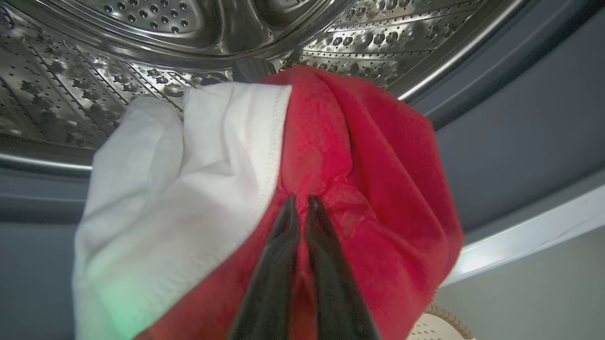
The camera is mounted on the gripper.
As the crow flies, the surface at (530, 280) to the surface at (484, 317) is 6.4 in.
The estimated depth of the surface at (544, 275) from the camera is 19.7 in.
The surface at (528, 305) has a depth from the camera of 18.0 in.
The distance from the surface at (528, 278) to the surface at (540, 289) is 1.2 in.
The surface at (528, 305) lies at a distance from the surface at (544, 275) of about 3.9 in.
Looking through the camera, the surface at (540, 289) is about 18.8 in away.
Relative to the camera, the surface at (484, 317) sits at a depth of 17.2 in.
